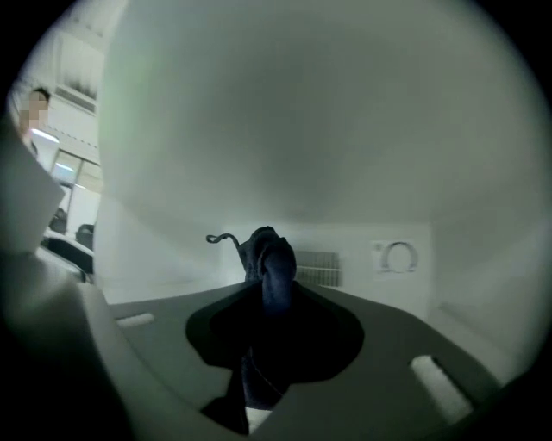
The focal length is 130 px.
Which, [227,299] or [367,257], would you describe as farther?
[367,257]

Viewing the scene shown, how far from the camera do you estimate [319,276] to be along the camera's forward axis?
162 millimetres

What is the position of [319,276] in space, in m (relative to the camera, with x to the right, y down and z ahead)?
(0.055, 0.079, 0.162)

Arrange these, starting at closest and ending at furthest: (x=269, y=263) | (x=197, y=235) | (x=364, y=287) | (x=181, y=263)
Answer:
(x=269, y=263) → (x=364, y=287) → (x=181, y=263) → (x=197, y=235)

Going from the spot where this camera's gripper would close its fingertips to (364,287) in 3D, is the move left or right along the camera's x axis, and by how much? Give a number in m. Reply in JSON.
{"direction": "right", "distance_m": 0.115}

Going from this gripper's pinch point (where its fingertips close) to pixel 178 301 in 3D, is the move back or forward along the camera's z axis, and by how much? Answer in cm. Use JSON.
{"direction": "back", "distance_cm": 5.6}

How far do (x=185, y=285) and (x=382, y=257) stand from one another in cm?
28.9

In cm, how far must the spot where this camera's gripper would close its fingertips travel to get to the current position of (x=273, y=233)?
4.0

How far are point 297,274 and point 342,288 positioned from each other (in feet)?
0.21

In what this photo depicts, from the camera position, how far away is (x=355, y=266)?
146 millimetres

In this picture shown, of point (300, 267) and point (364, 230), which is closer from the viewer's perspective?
point (364, 230)

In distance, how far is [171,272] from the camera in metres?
0.15

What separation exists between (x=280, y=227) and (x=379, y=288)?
0.516ft

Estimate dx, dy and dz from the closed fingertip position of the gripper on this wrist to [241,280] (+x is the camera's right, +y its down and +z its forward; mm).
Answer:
(-57, 57, 105)

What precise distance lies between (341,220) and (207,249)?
0.731 ft

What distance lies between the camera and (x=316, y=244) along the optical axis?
0.17 meters

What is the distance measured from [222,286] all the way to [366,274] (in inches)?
9.67

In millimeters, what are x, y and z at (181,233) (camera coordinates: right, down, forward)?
(-150, 25, 175)

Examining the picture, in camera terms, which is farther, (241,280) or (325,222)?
(241,280)

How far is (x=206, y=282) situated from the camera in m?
0.21

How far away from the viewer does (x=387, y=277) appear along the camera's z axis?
0.409 feet

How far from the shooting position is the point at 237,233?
0.23 meters

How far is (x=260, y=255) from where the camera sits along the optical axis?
0.10m

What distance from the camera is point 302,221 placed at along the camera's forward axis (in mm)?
174

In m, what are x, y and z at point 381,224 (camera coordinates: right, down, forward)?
(0.128, 0.008, 0.137)

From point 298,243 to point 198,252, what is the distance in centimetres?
16.9

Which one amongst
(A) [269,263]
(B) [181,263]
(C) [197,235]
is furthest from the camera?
(C) [197,235]
